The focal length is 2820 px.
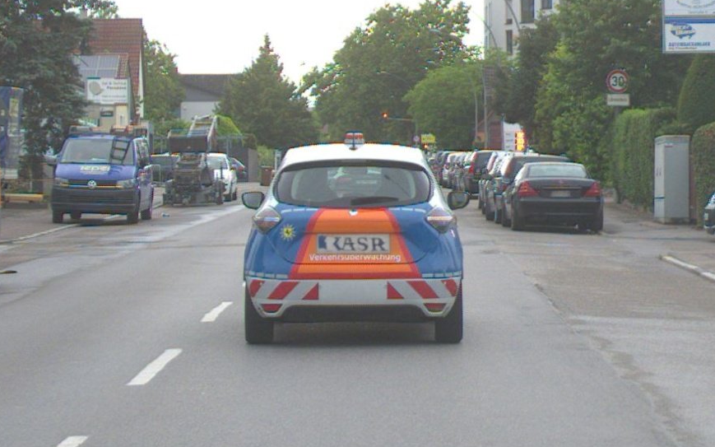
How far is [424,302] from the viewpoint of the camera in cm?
2101

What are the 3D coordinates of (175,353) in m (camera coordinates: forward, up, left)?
(20.63, -0.94, 1.32)

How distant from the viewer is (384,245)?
21.0 meters

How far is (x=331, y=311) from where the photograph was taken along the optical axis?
68.7 feet

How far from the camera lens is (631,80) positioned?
72.2 m

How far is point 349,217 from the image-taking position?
2098cm

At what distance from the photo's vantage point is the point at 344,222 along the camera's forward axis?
69.0 ft

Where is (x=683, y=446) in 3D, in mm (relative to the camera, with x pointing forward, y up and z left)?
(14436, -1136, -1672)

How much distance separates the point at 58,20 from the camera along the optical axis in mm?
72880

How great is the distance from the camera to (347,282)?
20934 millimetres

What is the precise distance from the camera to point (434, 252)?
2331 centimetres

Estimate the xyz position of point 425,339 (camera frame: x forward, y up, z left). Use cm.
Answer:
(2144, -87, -52)
